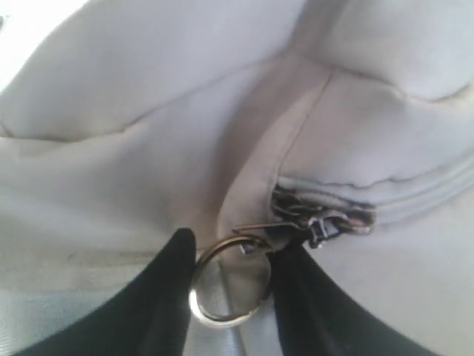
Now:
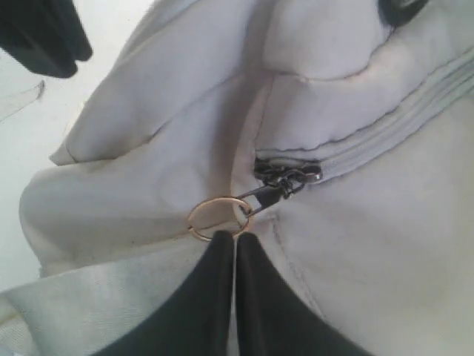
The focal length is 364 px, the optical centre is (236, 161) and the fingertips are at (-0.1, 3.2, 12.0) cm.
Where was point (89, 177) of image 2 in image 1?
[23, 162]
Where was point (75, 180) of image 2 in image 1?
[4, 162]
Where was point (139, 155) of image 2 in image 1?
[103, 147]
